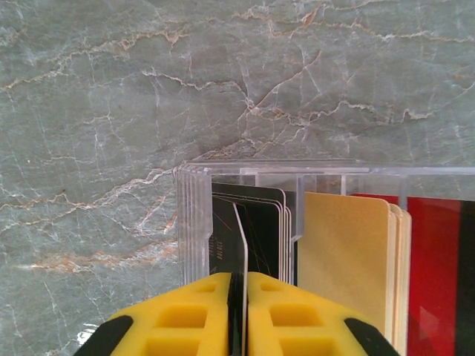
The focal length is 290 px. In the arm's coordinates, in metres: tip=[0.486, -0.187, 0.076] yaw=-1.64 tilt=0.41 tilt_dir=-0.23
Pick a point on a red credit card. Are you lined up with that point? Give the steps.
Red credit card: at (442, 245)
Going straight down, the gripper lands at: (230, 238)
Offset right in the image ≈ 0.071 m
Offset up in the image ≈ 0.010 m (measured in the arm's xy plane; from this camera angle, the point appears below the landing spot)
Image right, in the arm's axes = (cos(yaw), sin(yaw)) = (cos(-1.64), sin(-1.64)) = (-0.069, -0.998)
Image up, in the arm's axes = (-sin(yaw), cos(yaw)) = (0.998, -0.069)
Move = offset right * image right + offset up * image up = 0.071 * (-0.069, -0.998) + 0.010 * (0.998, -0.069) = (0.005, -0.072) m
New position = tip + move = (0.486, -0.187) + (0.005, -0.072) = (0.491, -0.259) m
Length of the move = sqrt(0.005^2 + (-0.072)^2) = 0.072 m
Lined up (within 0.02 m)? 0.072 >= 0.02, so no
